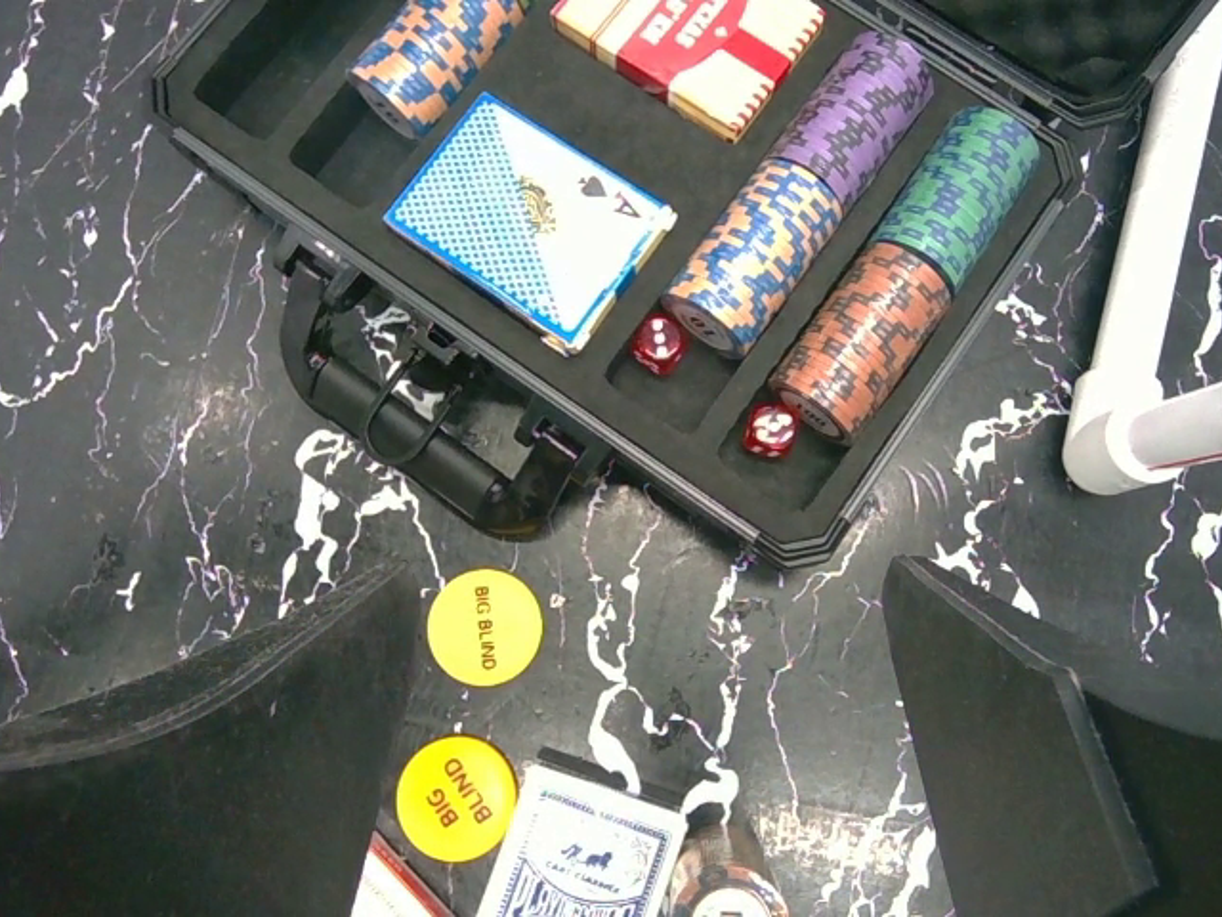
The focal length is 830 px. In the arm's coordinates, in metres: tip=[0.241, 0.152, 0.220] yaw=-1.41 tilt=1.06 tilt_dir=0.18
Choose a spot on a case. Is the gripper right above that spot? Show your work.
Case: pixel (1053, 58)
Where the gripper would land: (664, 602)
Offset right in the picture ≈ 0.162 m
Offset up in the picture ≈ 0.219 m
Picture right, in the arm's axes = (cos(yaw), sin(yaw)) = (cos(-1.41), sin(-1.41)) = (0.160, -0.987)
Picture up, in the arm's axes = (-sin(yaw), cos(yaw)) = (0.987, 0.160)
Move = offset right × picture right + offset up × picture up = 0.162 × (0.160, -0.987) + 0.219 × (0.987, 0.160) = (0.242, -0.125) m
New position = tip + move = (0.241, 0.152) + (0.242, -0.125) = (0.483, 0.027) m
Distance to move = √(0.242² + (-0.125)²) = 0.272 m
Lined up (within 0.02 m)? 0.272 ≥ 0.02, so no
